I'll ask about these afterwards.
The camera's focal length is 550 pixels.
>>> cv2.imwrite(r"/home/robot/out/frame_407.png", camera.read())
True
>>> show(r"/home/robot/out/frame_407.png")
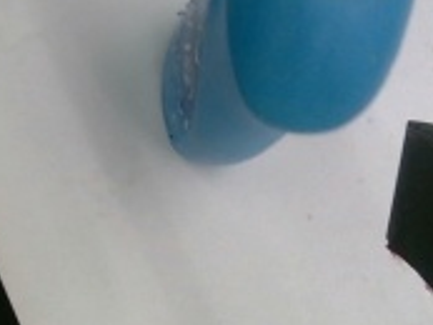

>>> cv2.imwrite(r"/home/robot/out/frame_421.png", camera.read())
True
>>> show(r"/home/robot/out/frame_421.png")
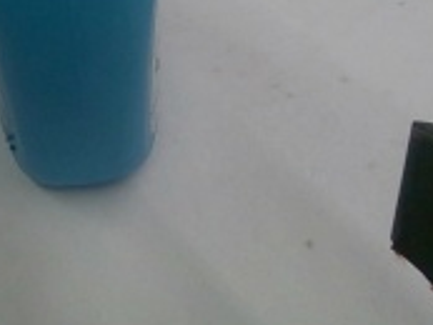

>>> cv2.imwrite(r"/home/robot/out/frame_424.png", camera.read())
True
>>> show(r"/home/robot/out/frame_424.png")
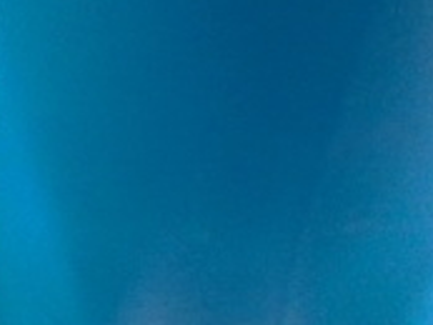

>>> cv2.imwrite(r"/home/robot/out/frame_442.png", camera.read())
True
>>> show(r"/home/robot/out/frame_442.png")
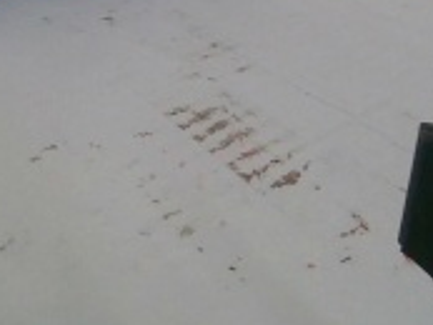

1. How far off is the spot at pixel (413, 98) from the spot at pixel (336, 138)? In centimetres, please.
about 6.9 centimeters
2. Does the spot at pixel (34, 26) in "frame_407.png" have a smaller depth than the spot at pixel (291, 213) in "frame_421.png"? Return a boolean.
false
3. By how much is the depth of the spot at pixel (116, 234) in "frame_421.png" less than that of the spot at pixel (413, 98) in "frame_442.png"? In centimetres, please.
13.1 centimeters
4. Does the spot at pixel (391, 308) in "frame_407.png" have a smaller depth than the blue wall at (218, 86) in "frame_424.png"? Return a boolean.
false
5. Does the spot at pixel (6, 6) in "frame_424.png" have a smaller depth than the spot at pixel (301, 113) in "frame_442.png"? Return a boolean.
true
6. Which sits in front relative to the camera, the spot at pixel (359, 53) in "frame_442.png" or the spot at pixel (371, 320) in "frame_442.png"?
the spot at pixel (371, 320) in "frame_442.png"
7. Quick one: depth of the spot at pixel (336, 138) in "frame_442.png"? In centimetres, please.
about 30.2 centimeters
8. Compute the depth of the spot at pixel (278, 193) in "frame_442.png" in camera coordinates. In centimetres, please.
about 26.4 centimeters
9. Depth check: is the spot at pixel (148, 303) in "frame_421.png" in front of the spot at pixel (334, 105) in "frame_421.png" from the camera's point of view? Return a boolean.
true
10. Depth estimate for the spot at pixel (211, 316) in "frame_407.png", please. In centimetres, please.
about 31.1 centimeters
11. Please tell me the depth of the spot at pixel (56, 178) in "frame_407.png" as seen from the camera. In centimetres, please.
about 30.0 centimeters
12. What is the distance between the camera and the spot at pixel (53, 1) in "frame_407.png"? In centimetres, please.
about 30.3 centimeters
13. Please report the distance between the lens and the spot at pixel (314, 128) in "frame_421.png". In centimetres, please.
about 24.3 centimeters
